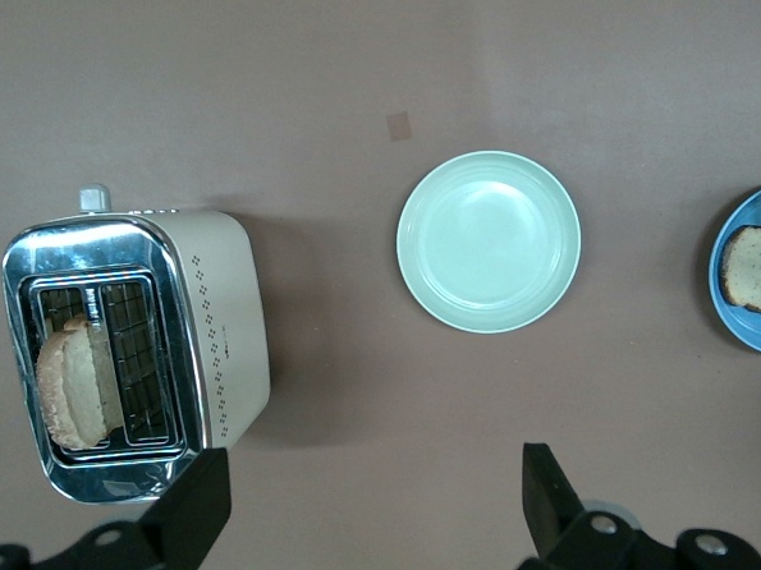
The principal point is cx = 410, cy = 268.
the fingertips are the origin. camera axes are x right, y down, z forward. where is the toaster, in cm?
-19.0, -5.4, 23.0
